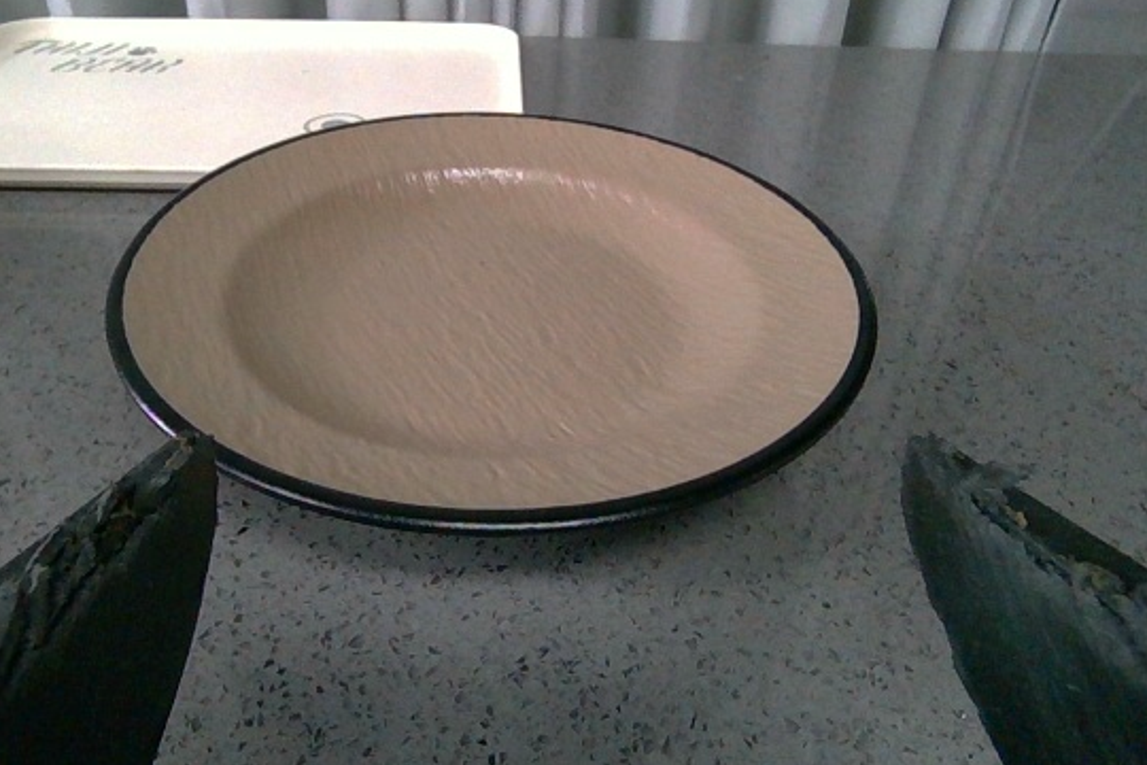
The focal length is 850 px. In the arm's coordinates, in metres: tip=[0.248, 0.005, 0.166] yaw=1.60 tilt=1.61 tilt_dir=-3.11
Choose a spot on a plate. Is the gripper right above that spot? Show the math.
Plate: at (440, 321)
Going straight down, the gripper lands: below the image
Gap right in the image ≈ -0.021 m
Gap up in the image ≈ 0.167 m
Image right, in the arm's axes = (cos(yaw), sin(yaw)) = (cos(1.60), sin(1.60)) = (-0.029, 1.000)
Image up, in the arm's axes = (-sin(yaw), cos(yaw)) = (-1.000, -0.029)
Move = gap right × image right + gap up × image up = -0.021 × (-0.029, 1.000) + 0.167 × (-1.000, -0.029) = (-0.166, -0.026) m
New position = tip + move = (0.248, 0.005) + (-0.166, -0.026) = (0.082, -0.021) m
Distance to move = √((-0.166)² + (-0.026)²) = 0.168 m
Lined up (within 0.02 m)? 0.168 ≥ 0.02, so no
